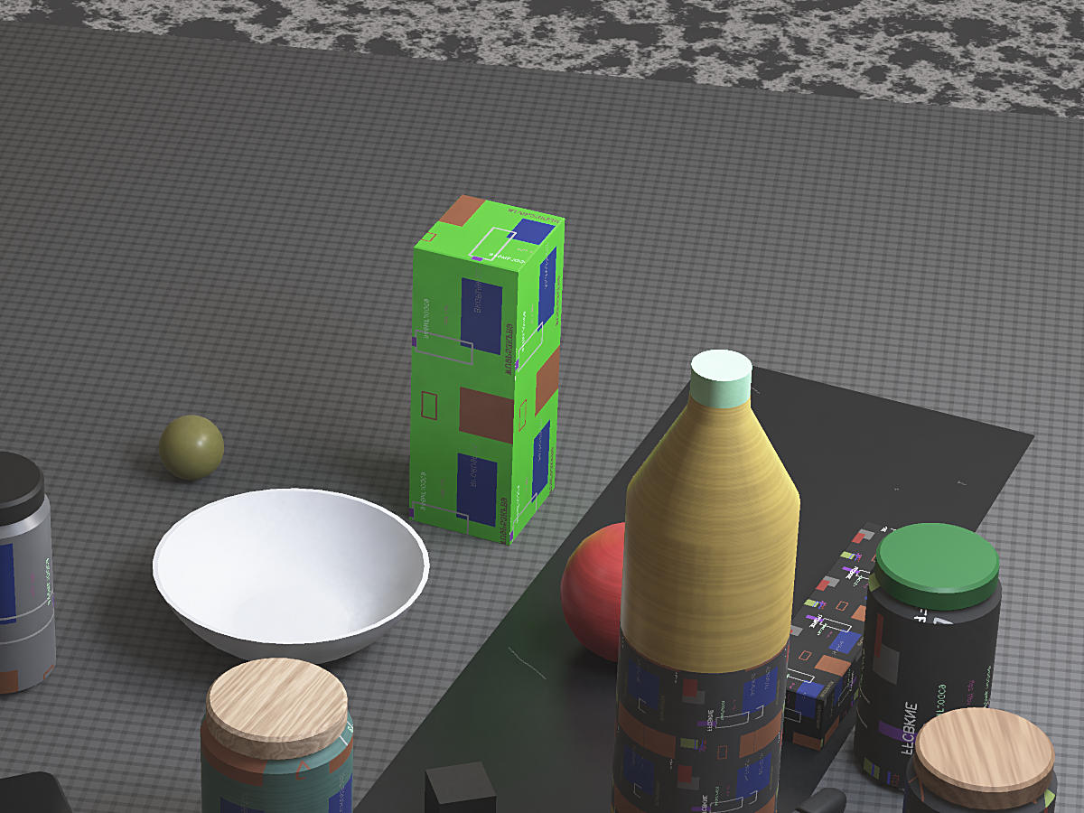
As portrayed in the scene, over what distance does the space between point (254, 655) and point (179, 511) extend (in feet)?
0.643

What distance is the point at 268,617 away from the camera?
231.1cm

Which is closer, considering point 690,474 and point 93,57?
point 690,474

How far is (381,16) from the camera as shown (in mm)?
4482

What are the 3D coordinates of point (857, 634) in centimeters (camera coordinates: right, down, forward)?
(17.9, 12.9, 225.7)

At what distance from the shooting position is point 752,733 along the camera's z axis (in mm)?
2047

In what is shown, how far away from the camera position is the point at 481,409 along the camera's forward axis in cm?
234.6

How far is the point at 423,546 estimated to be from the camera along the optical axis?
230.6 centimetres

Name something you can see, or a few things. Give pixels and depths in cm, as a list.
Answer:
- ball (191, 447): 241.4 cm

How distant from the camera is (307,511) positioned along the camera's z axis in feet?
7.721

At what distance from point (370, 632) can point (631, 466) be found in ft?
0.943

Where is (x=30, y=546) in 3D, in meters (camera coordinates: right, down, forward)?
(-0.282, 0.077, 2.195)

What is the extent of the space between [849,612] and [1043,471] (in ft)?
0.843

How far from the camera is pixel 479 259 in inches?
90.44

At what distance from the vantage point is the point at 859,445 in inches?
98.20

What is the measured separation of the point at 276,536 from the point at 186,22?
217.7 cm

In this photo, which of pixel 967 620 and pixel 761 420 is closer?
pixel 967 620

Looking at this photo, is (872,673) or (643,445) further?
(643,445)
